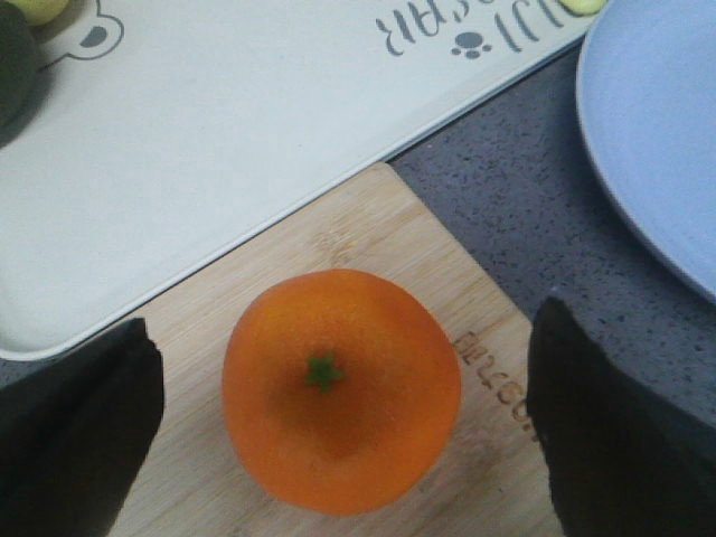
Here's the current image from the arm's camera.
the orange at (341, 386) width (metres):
0.070
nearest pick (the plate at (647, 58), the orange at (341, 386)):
orange
